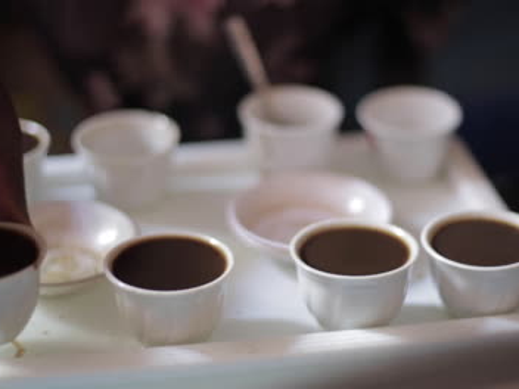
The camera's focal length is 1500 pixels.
Which one is farther, camera-wise: the cup filled with coffee near (484, 260) or the wooden stirring stick near (249, 61)?
A. the cup filled with coffee B. the wooden stirring stick
Answer: B
Estimate depth: the white saucer near (77, 242).
A. 83.7 centimeters B. 267.4 centimeters C. 149.6 centimeters D. 477.8 centimeters
Answer: A
how far away is the wooden stirring stick near (249, 61) from the small white cup near (170, 304)
A. 49.5 centimeters B. 11.9 centimeters C. 5.8 centimeters D. 24.3 centimeters
Answer: D
The white ceramic bowl near (301, 208) vs the white coffee cup near (353, 289): how much deeper into the scene is the first?
A. 22.9 centimeters B. 13.8 centimeters C. 8.3 centimeters D. 5.0 centimeters
Answer: B
Of the spot at pixel (513, 195) and the small white cup near (170, 304), is the latter farther from the camera?
A. No B. Yes
Answer: A
How far from the camera would you say the spot at pixel (84, 258) is?
A. 49.9 centimeters B. 82.6 centimeters
Answer: B
What's the camera depth reading for the spot at pixel (189, 174)?
A. 92.2 centimeters B. 54.3 centimeters C. 32.0 centimeters
Answer: A
Estimate the camera's range to the spot at pixel (87, 74).
A. 207.3 centimeters B. 99.6 centimeters
Answer: B
